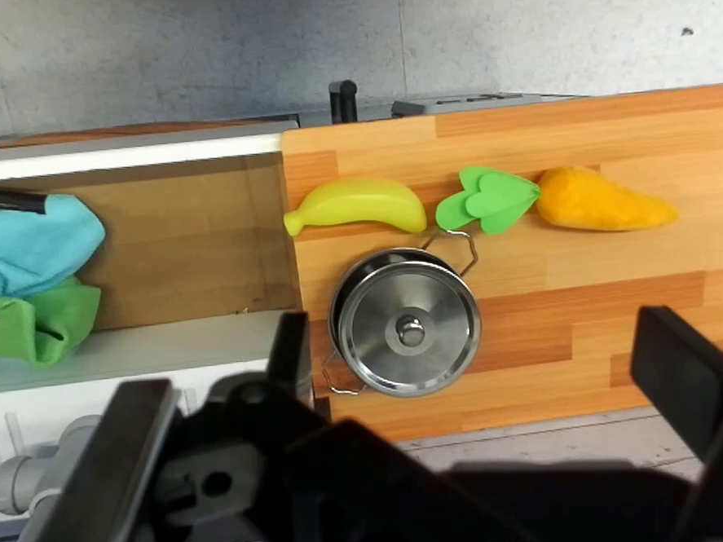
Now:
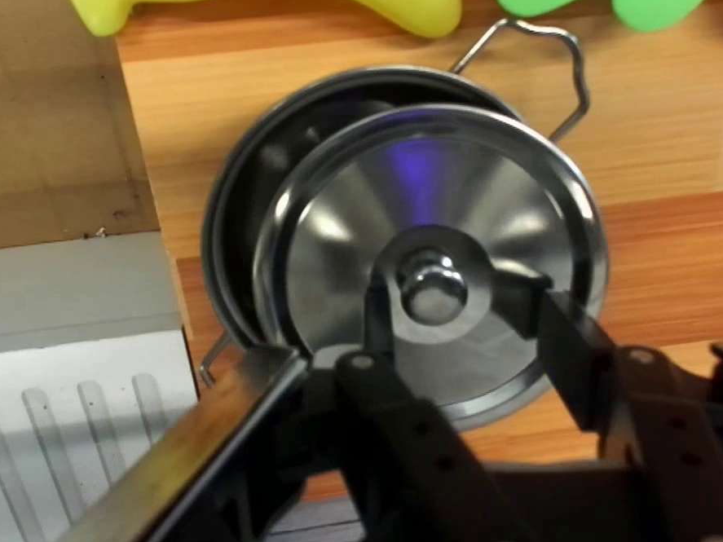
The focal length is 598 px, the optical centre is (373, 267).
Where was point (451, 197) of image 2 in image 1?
[424, 295]
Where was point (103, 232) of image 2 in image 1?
[246, 310]
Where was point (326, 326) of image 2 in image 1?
[375, 347]
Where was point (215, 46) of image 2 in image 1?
[331, 236]
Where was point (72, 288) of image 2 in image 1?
[243, 338]
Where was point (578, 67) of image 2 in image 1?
[471, 245]
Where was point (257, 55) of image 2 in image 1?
[347, 238]
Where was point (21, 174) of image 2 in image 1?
[209, 280]
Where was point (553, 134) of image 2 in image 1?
[469, 267]
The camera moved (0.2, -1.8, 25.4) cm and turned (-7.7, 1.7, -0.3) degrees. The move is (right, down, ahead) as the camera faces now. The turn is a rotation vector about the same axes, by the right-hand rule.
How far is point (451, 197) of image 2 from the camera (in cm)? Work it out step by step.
Same point in image 1: (424, 295)
Lens distortion: small
Corrected for the turn = (424, 295) rotated by (7.7, -1.7, 0.3) degrees = (406, 215)
Disparity in x = 406 − 451 = -45 px
Pixels from centre = 406 − 373 = 33 px
Depth = (focal length × move right − pixels from centre × move ahead) / disparity = (598 × 0.2 − 33 × 25.4) / (-45) = (119.6 − 838.2) / (-45) = -718.6 / (-45) = 16.0 cm
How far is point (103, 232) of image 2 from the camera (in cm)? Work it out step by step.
Same point in image 1: (246, 310)
Lens distortion: small
Corrected for the turn = (246, 310) rotated by (7.7, -1.7, 0.3) degrees = (227, 229)
Disparity in x = 227 − 103 = 124 px
Pixels from centre = 227 − 373 = -146 px
Depth = (focal length × move right − pixels from centre × move ahead) / disparity = (598 × 0.2 − (-146) × 25.4) / 124 = (119.6 − (-3708.4)) / 124 = 3828 / 124 = 30.9 cm
